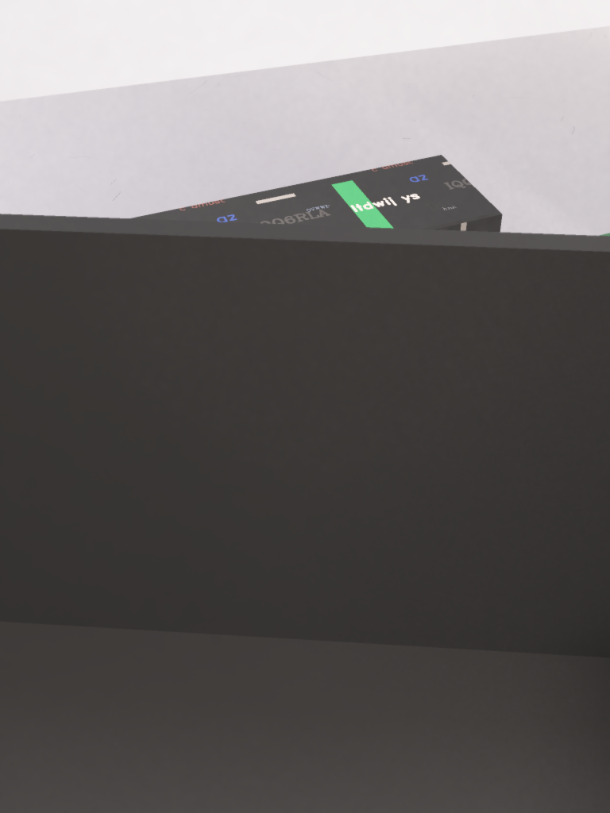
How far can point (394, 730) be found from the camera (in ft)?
0.85

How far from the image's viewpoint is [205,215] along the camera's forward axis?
37.1 centimetres

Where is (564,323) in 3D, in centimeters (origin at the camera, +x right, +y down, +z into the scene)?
(4.9, -1.6, 21.0)

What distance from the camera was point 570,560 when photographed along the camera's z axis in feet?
0.83

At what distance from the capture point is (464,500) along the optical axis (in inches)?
9.54

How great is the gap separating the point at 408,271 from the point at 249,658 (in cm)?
11.6

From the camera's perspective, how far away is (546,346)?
0.21 meters

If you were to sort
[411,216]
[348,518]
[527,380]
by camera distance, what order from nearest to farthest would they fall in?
[527,380] < [348,518] < [411,216]

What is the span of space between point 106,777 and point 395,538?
0.08 metres

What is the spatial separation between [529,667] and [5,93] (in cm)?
201.8

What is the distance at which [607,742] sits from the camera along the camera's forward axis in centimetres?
25.6

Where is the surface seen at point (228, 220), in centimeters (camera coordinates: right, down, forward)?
(-2.5, -6.2, 36.9)

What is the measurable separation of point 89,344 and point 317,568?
0.08m

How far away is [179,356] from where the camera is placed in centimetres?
22.2

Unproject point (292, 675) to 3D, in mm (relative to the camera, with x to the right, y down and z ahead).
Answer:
(-3, 65, 270)

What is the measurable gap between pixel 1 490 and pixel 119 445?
0.108ft

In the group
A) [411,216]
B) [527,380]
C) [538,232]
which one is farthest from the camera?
[538,232]

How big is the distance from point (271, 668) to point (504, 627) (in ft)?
0.19

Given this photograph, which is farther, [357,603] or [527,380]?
[357,603]

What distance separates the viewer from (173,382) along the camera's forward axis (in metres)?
0.23

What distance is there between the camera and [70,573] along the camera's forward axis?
10.58 inches

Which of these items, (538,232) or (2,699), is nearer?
(2,699)
